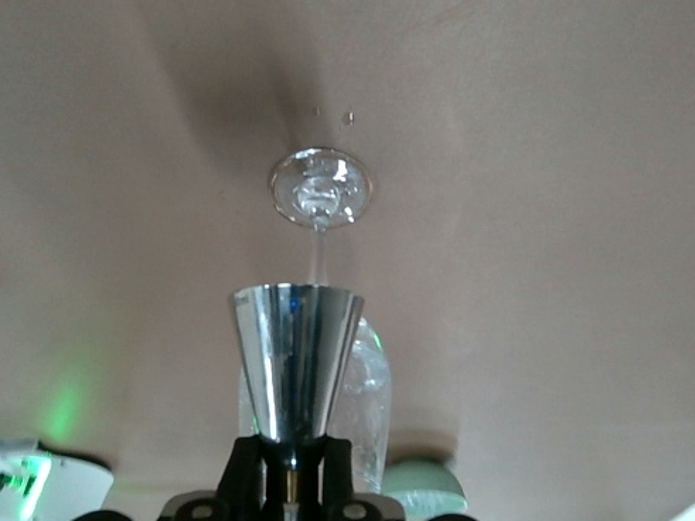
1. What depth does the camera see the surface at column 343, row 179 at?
around 0.360 m
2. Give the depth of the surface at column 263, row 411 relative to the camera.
around 0.145 m
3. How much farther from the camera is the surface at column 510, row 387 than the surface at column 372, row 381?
around 0.281 m
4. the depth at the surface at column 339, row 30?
around 0.284 m
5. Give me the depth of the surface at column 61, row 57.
around 0.291 m
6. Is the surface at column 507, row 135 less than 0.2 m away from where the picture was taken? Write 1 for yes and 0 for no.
0
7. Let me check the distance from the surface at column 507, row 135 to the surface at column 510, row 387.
around 0.344 m
